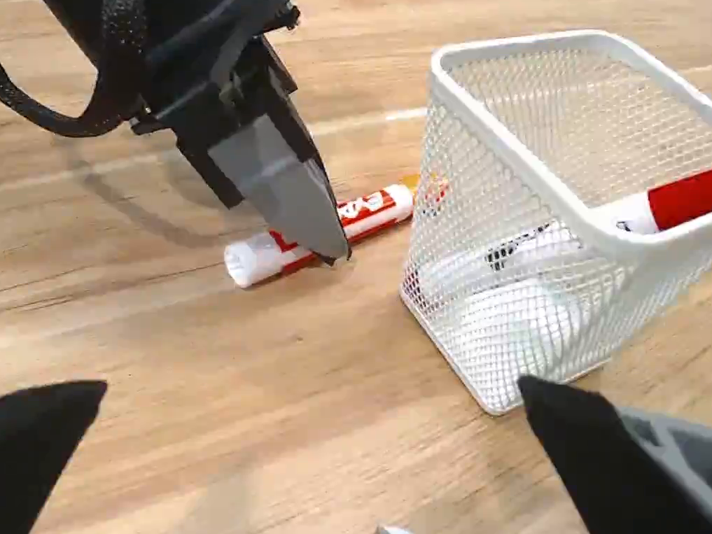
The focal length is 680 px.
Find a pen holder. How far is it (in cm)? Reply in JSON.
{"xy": [546, 128], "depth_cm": 26.4}
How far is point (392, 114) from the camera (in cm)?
39.5
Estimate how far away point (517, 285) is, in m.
0.208
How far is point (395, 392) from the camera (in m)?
0.254
